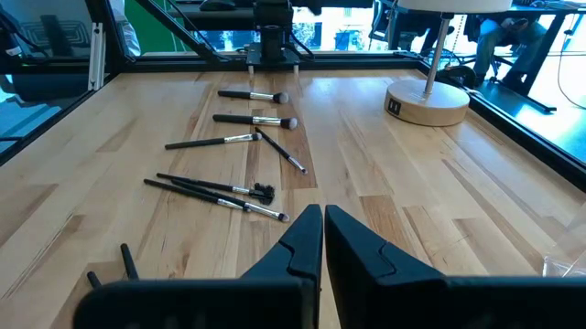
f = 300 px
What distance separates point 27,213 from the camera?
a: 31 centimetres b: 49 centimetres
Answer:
a
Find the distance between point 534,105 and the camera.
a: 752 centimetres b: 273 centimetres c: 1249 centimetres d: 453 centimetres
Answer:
b
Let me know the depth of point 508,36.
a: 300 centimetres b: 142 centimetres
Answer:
a
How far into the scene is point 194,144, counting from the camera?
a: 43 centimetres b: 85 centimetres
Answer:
a
